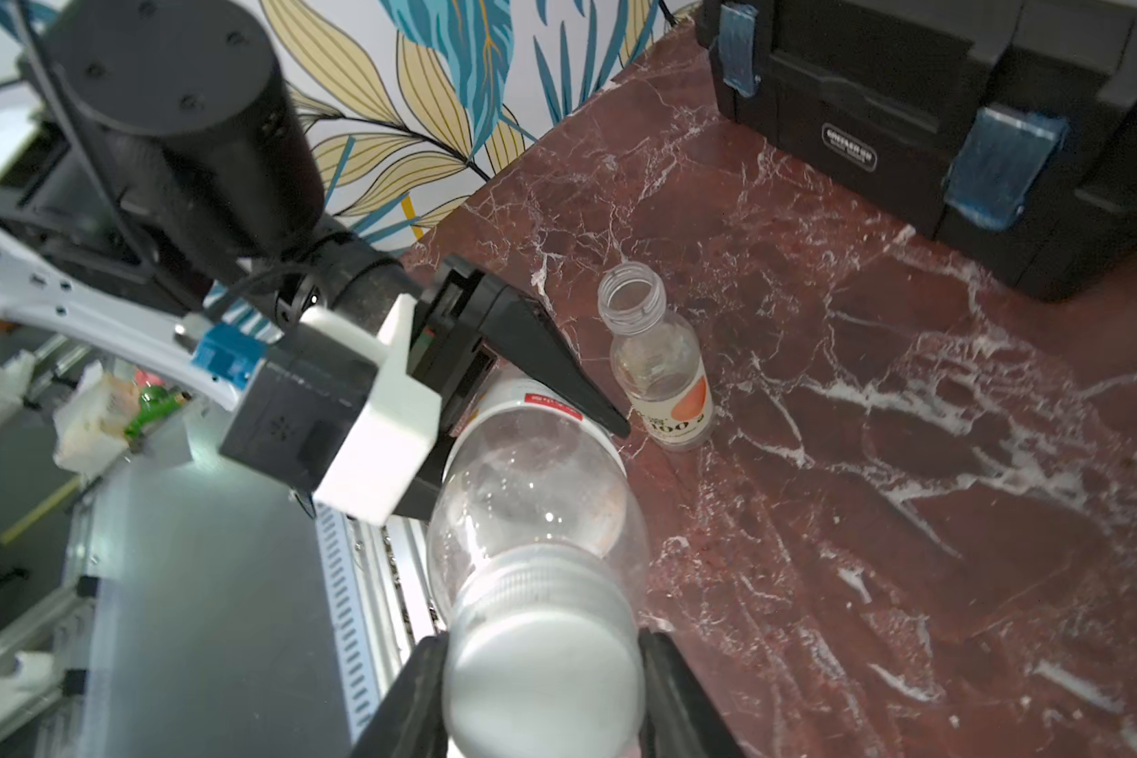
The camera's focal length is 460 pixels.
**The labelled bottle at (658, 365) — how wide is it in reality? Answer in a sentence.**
The estimated width of the labelled bottle at (658, 365) is 6.1 centimetres.

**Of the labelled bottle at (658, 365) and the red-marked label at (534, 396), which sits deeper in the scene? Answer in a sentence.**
From the camera's viewpoint, the farther of the labelled bottle at (658, 365) and the red-marked label at (534, 396) is the labelled bottle.

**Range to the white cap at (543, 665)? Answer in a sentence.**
Looking through the camera, the white cap at (543, 665) is about 8.2 centimetres away.

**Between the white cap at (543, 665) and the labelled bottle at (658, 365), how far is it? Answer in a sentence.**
The distance from the labelled bottle at (658, 365) to the white cap at (543, 665) is 25.1 centimetres.

